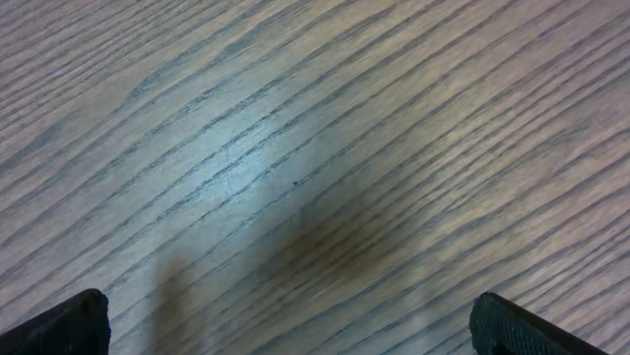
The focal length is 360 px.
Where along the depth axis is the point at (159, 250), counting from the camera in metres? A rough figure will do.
0.14 meters from the camera.
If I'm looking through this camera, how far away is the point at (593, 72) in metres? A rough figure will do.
Depth: 0.16 meters.
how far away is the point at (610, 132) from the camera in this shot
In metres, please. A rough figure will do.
Looks like 0.16 meters.
